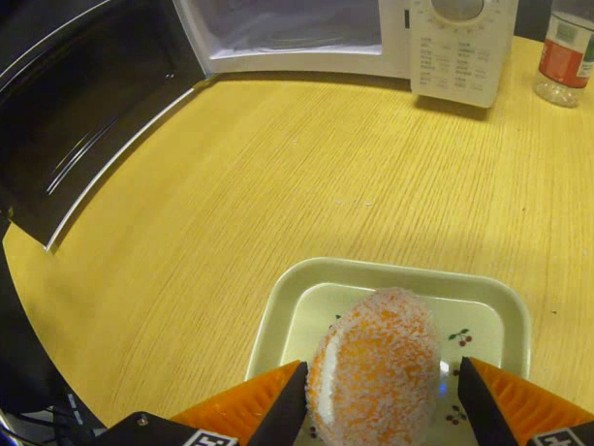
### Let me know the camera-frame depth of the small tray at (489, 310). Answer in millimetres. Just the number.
152

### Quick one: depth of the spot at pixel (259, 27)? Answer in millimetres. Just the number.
367

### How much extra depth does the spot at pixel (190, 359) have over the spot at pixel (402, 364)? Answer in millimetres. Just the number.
87

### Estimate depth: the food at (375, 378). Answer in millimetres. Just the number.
110

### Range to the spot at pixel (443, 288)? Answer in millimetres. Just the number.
164

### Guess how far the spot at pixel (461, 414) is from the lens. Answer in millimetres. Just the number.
121

